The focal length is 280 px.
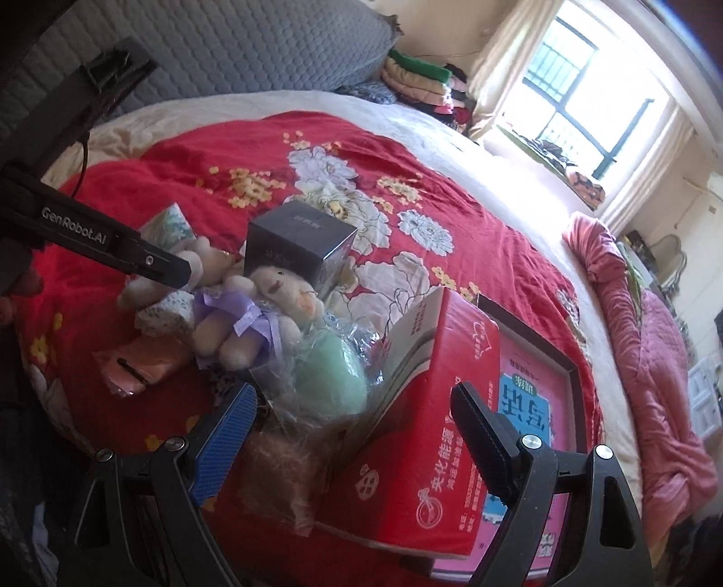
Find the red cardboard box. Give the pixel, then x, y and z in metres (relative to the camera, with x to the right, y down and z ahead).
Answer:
(425, 434), at (0.035, 0.062, 0.127)

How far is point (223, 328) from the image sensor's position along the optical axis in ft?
0.486

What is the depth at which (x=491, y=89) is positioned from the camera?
1.675 metres

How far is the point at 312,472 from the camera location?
0.138m

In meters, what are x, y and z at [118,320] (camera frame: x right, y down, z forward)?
(-0.198, 0.009, 0.170)

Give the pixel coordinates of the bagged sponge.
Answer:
(330, 375)

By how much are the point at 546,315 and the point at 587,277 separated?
650 mm

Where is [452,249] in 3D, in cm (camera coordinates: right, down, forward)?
(15.5, -9.8, 42.6)

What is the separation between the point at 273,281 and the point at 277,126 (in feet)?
1.558

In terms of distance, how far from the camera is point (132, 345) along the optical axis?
0.150 meters

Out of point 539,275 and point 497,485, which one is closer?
point 497,485

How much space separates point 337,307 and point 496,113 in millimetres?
2629

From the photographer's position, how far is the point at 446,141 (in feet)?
3.460

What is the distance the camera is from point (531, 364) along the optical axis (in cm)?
32.4

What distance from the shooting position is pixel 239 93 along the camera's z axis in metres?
0.596

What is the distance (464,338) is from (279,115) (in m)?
0.620

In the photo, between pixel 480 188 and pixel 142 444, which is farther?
pixel 480 188

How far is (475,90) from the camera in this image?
5.742 ft

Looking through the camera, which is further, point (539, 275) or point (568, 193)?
point (568, 193)
